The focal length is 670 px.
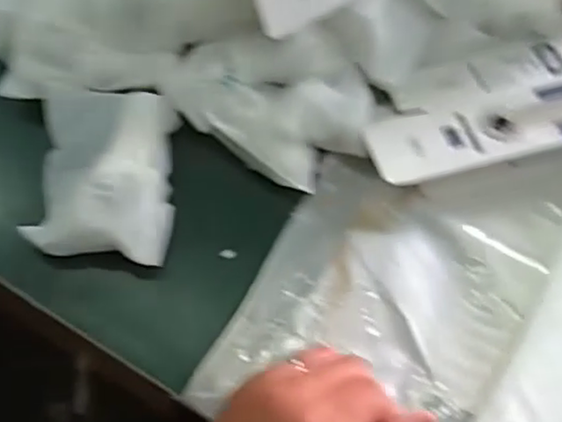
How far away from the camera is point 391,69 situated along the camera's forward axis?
480 mm

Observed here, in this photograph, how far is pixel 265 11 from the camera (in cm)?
41.6

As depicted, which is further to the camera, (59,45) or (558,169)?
(558,169)

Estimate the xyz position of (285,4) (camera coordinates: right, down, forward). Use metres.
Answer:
(0.002, -0.130, 0.422)

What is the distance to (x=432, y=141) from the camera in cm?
46.5

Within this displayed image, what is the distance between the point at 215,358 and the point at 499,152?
233mm

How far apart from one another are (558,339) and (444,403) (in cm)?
8.8

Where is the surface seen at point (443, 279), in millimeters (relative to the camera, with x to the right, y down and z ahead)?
(109, 46, 461)

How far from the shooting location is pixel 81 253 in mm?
423

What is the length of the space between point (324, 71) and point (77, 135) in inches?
7.12

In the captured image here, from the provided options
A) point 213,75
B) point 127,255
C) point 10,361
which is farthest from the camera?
point 10,361

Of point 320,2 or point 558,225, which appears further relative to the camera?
point 558,225

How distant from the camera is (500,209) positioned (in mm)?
502

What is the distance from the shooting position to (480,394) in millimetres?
432

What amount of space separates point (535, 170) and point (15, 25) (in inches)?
15.31

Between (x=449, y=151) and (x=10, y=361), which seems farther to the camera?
(x=10, y=361)

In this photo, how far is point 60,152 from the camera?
0.457m

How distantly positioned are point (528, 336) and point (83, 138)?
1.076 feet

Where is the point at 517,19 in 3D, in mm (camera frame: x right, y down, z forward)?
(173, -141, 507)

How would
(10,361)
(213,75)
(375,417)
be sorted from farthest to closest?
(10,361) > (213,75) > (375,417)

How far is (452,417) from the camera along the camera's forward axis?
0.427 metres

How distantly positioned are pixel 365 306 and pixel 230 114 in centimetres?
15.7

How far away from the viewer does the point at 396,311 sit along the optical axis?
0.446m
